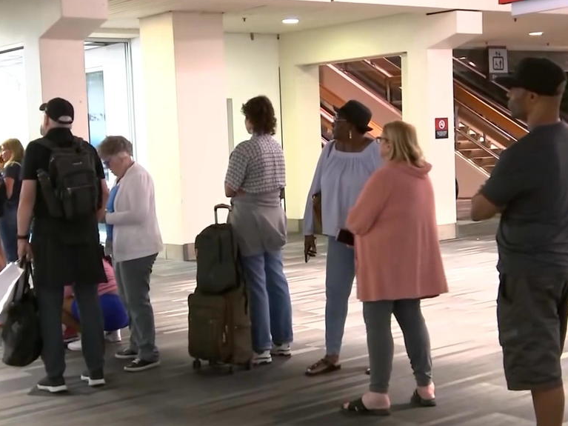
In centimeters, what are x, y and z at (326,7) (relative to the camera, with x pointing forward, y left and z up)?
(1007, -47, 232)

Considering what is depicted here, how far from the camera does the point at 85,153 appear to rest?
452 centimetres

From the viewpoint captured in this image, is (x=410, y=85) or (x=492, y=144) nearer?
(x=410, y=85)

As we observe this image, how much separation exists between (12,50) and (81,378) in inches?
202

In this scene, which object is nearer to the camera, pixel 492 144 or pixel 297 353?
pixel 297 353

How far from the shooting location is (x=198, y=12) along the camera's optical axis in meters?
9.99

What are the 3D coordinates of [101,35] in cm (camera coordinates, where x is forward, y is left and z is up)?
(1119, 233, 226)

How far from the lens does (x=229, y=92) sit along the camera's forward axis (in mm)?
12229

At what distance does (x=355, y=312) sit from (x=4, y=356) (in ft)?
9.55

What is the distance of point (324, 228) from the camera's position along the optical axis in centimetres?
469

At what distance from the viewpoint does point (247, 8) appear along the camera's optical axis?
994 centimetres

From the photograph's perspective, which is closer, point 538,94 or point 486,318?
point 538,94

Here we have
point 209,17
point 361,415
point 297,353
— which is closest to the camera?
point 361,415

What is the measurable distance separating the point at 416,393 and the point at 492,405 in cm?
36

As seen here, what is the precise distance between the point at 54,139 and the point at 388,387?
6.84ft

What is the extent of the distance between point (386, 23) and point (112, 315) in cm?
704

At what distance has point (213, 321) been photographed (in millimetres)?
4838

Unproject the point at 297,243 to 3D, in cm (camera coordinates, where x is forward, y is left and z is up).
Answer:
(1134, -17, -39)

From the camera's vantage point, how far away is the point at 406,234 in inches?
154

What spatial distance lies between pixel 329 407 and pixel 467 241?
713 centimetres

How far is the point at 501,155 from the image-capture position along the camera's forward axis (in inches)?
129

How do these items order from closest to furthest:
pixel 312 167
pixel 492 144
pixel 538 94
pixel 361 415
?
pixel 538 94
pixel 361 415
pixel 312 167
pixel 492 144

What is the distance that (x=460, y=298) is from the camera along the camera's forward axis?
7.15 metres
